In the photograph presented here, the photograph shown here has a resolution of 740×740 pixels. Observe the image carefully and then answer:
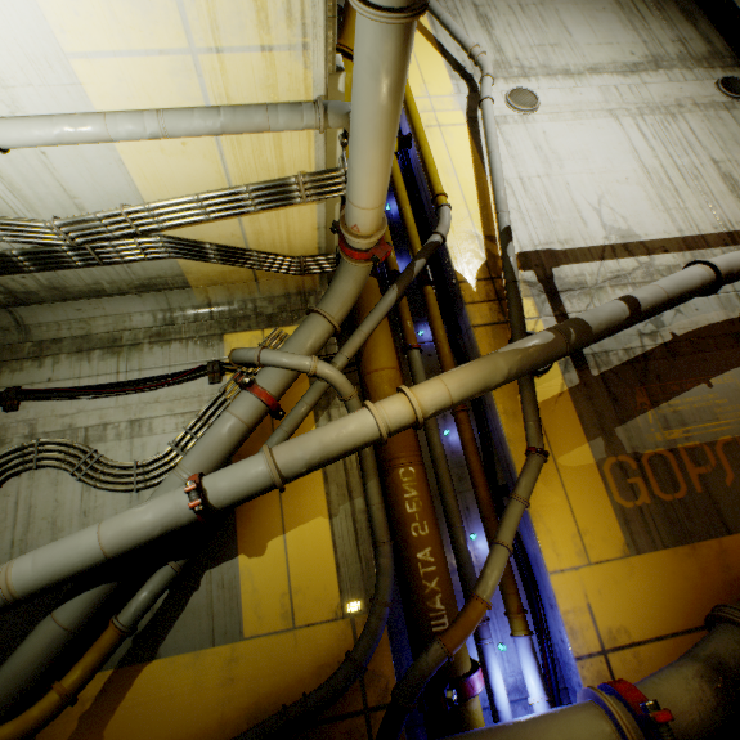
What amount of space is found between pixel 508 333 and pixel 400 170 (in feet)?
15.1

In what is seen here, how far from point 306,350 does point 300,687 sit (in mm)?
4438

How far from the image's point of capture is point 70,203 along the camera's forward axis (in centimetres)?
478

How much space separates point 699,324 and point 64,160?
1014 centimetres

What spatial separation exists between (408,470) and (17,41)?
19.9 feet

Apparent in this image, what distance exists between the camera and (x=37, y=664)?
4.42 meters

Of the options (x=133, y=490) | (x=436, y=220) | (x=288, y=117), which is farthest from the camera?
(x=436, y=220)

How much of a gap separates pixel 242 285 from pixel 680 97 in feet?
38.3

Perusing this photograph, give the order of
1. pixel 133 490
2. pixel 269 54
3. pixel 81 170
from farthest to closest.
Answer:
1. pixel 133 490
2. pixel 81 170
3. pixel 269 54

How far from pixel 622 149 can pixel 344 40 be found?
21.6ft

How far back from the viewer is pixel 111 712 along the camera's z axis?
4.87m

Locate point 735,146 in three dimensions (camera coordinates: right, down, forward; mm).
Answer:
(8517, -5225, 9929)

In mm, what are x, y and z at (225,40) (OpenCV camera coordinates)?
(-1267, -2883, 3591)

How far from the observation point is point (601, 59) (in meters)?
10.7

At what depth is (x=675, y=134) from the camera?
9888 mm

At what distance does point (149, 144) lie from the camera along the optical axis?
4312 millimetres

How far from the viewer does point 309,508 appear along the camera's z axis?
5.98 meters

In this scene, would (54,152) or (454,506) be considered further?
(454,506)

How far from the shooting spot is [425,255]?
740 cm

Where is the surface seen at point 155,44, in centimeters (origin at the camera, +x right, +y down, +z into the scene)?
(-185, -280, 351)

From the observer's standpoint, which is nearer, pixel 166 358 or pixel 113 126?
pixel 113 126

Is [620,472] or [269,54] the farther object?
[620,472]

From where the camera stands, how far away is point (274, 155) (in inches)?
186
